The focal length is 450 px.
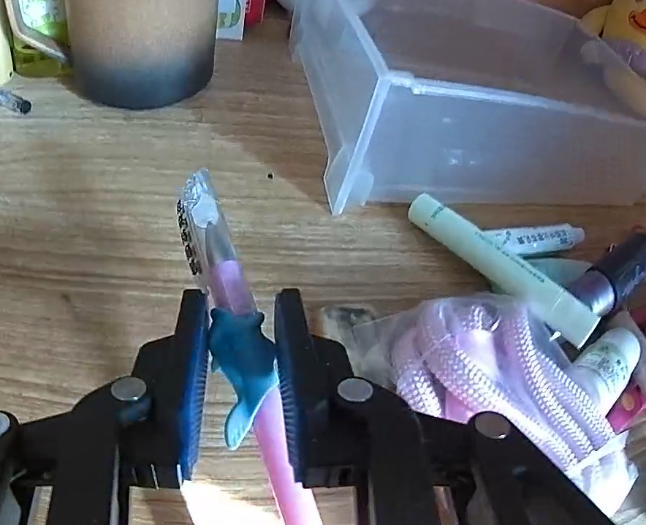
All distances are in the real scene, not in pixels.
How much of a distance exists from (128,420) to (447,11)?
33.6 cm

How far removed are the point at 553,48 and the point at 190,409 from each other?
40.6cm

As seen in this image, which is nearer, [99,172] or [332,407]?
[332,407]

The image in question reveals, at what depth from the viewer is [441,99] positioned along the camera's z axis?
0.548 ft

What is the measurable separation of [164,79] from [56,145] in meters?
0.068

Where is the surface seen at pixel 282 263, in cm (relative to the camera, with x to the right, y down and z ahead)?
(-1.7, 0.0, 19.2)

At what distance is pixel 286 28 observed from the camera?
1.034ft

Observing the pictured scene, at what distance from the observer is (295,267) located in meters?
0.192

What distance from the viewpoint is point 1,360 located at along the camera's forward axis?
5.26 inches

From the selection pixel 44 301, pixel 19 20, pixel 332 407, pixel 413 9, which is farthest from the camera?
pixel 413 9

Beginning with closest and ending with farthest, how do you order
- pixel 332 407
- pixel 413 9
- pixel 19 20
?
pixel 332 407 < pixel 19 20 < pixel 413 9

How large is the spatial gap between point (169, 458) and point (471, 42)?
35.9 centimetres

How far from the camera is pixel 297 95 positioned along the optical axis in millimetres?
265

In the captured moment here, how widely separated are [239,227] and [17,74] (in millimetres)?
188

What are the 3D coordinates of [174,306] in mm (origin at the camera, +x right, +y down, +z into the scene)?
(-57, 18, 168)

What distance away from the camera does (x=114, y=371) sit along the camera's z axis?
0.146 meters

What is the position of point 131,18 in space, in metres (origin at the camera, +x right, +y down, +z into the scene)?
(-0.087, -0.113, 0.173)

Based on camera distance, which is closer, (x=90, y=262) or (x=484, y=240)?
(x=90, y=262)

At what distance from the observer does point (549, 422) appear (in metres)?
0.142

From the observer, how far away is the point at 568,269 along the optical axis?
21.3 centimetres

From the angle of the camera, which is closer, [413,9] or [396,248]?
[396,248]

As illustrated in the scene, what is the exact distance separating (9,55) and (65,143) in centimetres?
8.3

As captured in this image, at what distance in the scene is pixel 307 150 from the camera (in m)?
0.237
